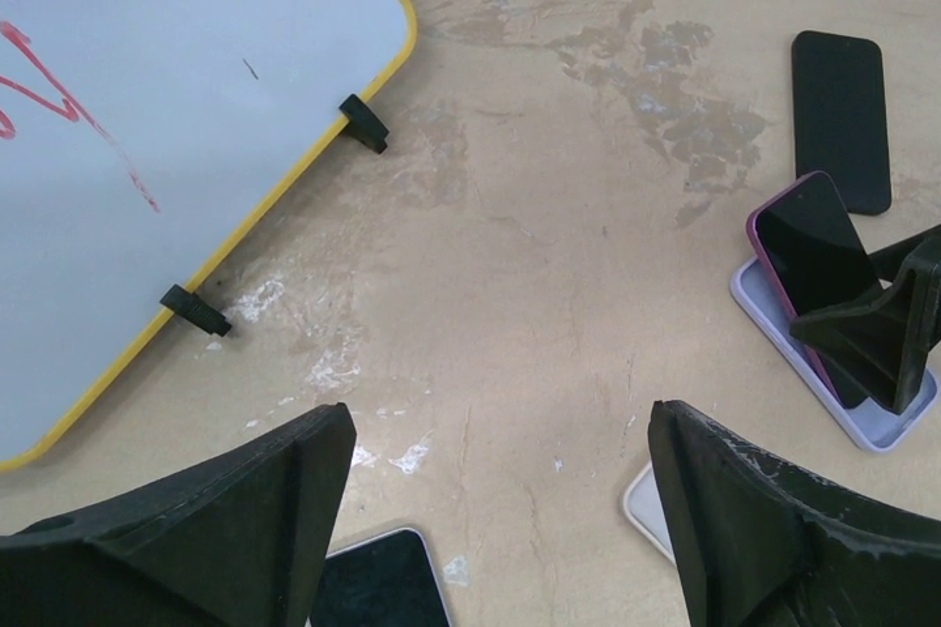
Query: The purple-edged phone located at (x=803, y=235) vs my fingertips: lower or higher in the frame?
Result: higher
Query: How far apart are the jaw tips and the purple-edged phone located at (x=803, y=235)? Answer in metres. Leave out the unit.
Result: 0.267
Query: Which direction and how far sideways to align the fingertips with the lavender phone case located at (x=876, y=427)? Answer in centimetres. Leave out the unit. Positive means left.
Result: -23.6
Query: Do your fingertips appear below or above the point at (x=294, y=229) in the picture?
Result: below
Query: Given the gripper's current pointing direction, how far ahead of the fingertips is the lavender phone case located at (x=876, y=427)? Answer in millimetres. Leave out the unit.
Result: 114
